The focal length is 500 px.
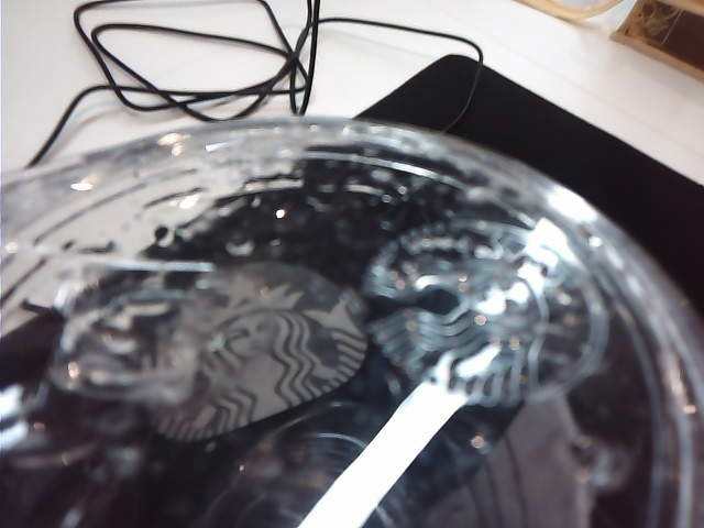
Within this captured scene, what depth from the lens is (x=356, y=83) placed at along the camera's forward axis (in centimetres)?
30.3

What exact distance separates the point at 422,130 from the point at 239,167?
0.105 m

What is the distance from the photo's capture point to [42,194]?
20.9cm

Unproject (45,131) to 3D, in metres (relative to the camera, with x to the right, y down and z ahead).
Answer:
(-0.147, -0.063, 0.234)

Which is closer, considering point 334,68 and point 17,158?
point 17,158

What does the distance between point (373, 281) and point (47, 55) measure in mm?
220

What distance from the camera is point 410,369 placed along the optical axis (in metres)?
0.182

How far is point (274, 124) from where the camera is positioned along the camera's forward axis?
0.848ft

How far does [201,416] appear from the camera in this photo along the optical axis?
16.3 cm

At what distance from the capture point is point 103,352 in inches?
6.73

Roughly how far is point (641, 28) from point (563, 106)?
13.2 cm

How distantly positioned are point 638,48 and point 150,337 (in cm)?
41.6

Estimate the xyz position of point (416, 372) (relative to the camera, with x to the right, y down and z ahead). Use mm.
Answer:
(20, 39, 181)

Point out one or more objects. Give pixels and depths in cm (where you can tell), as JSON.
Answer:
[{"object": "white label strip", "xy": [385, 462]}, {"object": "round logo", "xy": [259, 352], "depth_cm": 17.9}]

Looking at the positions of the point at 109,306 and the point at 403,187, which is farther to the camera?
the point at 403,187

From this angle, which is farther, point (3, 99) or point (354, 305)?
point (3, 99)

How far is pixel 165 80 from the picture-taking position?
0.272 meters

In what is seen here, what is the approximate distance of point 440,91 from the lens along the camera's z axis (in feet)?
1.005
